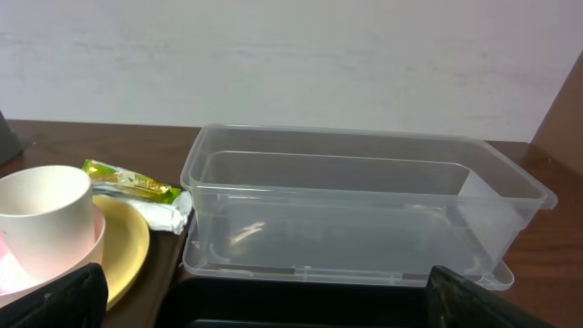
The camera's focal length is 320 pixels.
the green wrapper sideways correction: Left 17.9 centimetres
the yellow plate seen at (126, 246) offset left or right of the gripper: Left 13.3 centimetres
fingertips to the yellow plate along approach axis: 18.4 centimetres
finger-to-white cup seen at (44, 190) gap: 26.6 centimetres
